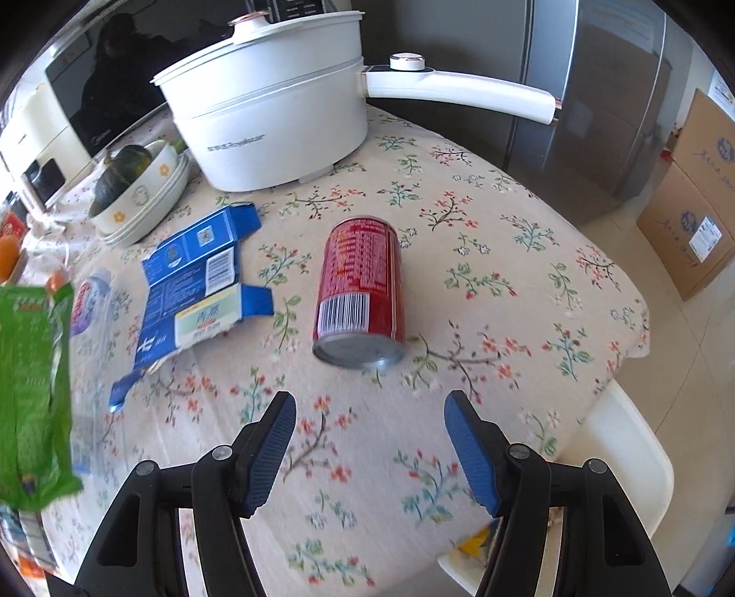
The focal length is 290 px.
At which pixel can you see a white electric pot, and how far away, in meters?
(276, 113), 0.202 meters

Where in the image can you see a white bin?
(620, 465)

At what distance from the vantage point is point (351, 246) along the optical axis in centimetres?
16.2

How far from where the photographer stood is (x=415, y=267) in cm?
21.0

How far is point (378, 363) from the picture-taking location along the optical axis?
16.6cm

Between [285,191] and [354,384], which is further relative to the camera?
[285,191]

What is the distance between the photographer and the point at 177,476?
2.34 inches

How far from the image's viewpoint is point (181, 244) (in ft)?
0.777

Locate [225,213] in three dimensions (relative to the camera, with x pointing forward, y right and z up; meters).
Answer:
(0.239, -0.134, 0.083)

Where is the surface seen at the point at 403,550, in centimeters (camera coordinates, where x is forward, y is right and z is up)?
(11.0, 2.0, -13.7)

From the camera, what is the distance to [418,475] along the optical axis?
134 mm

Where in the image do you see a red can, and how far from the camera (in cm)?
(360, 289), 14.5 cm

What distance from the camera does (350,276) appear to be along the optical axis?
15.0 centimetres

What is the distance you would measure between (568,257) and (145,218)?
1.464 ft

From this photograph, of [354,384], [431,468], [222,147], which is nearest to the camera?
[431,468]

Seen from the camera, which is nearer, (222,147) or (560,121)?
(222,147)

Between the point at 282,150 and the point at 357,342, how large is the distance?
20.3 cm

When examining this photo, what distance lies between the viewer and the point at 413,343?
178 mm

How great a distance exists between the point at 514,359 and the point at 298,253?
182 millimetres

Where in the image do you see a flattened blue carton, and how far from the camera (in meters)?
(202, 275), 0.226 meters

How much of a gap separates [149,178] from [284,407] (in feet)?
1.065
